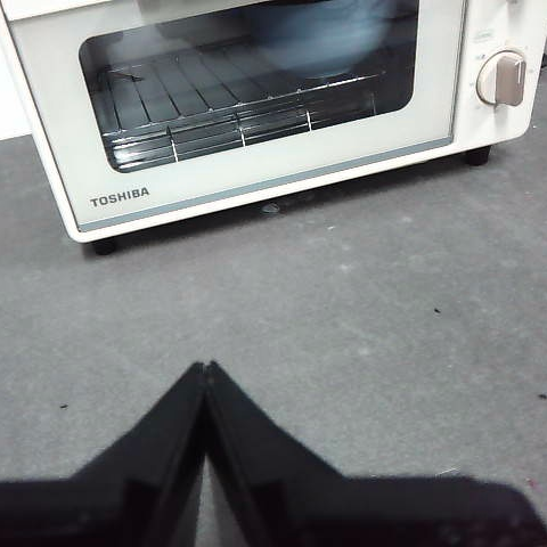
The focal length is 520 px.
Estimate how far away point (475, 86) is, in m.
0.37
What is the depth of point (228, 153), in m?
0.36
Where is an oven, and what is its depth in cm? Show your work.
Location: (442, 90)
Endpoints: (31, 121), (529, 121)
Size in pixels = 529 - 31 = 498 px
Actual size ~ 36.4 cm
Distance = focal length * actual size / size in pixels = 520 * 36.4 / 498 = 38.0 cm
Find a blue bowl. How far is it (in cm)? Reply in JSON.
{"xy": [359, 23], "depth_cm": 33.4}
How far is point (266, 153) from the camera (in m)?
0.37
